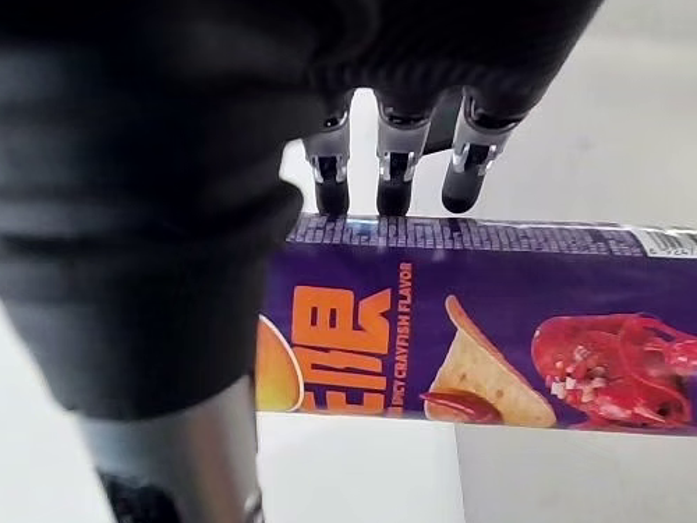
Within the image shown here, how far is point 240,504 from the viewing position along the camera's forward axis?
0.07 m

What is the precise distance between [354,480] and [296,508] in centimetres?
8.1

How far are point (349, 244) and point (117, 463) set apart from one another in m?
0.08

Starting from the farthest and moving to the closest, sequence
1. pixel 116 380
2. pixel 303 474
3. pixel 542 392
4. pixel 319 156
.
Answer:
pixel 303 474
pixel 319 156
pixel 542 392
pixel 116 380

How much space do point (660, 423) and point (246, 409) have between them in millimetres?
121

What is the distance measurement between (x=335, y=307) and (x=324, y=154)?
58 mm

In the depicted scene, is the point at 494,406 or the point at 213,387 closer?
the point at 213,387

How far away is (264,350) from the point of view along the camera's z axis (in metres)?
0.12

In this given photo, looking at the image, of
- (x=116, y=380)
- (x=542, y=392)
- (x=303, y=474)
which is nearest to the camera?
(x=116, y=380)

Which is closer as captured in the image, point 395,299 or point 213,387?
point 213,387

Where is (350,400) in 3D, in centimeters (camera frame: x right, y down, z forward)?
(0.1, 4.3, 12.5)

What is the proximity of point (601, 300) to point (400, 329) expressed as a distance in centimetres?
5.6

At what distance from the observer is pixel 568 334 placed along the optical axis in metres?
0.12

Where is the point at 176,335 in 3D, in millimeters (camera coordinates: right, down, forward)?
(-24, 10, 56)

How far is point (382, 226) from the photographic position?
134 millimetres

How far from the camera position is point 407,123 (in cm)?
13.1

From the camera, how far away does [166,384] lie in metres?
0.06

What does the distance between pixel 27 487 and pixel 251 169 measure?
0.69 metres

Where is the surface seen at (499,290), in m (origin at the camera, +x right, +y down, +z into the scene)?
(0.043, 0.009, 0.121)

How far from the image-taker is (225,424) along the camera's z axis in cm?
6.4

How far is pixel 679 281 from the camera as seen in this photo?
12.1cm

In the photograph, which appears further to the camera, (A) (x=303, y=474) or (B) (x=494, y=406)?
(A) (x=303, y=474)

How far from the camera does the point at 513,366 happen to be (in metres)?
0.12
